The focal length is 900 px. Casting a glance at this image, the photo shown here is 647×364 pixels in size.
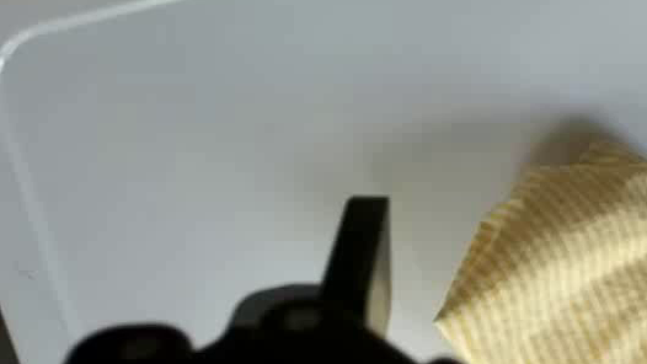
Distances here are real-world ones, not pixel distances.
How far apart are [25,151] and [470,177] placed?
26.1 cm

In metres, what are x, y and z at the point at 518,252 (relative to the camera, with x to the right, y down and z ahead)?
(0.107, 0.039, 0.487)

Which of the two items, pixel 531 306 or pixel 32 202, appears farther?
pixel 32 202

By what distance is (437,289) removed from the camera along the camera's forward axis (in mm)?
567

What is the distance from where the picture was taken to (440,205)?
0.557 m

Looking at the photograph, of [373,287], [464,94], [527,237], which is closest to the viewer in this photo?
[373,287]

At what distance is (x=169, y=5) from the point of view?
20.93 inches

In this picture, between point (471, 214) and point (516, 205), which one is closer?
point (516, 205)

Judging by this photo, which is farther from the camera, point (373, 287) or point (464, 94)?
point (464, 94)

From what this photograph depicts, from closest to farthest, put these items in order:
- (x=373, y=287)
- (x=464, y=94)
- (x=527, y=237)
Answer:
(x=373, y=287) → (x=527, y=237) → (x=464, y=94)

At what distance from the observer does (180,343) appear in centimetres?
11.6

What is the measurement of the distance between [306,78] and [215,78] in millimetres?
53

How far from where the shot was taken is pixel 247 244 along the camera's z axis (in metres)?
0.564

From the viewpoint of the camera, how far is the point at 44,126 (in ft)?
1.805

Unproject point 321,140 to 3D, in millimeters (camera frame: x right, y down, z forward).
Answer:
(0, -25, 550)

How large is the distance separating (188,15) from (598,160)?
0.257 m

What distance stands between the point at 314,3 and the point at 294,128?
76 mm

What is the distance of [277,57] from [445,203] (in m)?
0.136

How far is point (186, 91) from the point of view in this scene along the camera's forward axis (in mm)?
544

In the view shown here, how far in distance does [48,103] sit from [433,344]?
10.69 inches

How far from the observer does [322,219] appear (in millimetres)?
560

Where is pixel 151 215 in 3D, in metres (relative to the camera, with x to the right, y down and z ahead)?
(-0.100, 0.019, 0.562)

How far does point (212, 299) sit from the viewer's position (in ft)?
1.876
